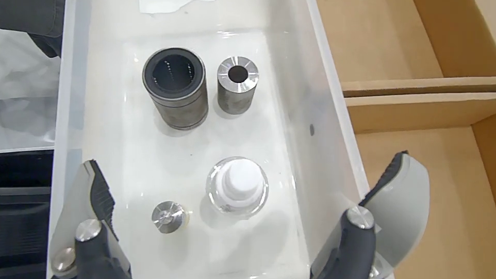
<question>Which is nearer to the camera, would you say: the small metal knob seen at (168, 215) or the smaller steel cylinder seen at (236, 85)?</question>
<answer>The small metal knob.</answer>
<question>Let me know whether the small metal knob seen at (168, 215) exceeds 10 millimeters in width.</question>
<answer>Yes.</answer>
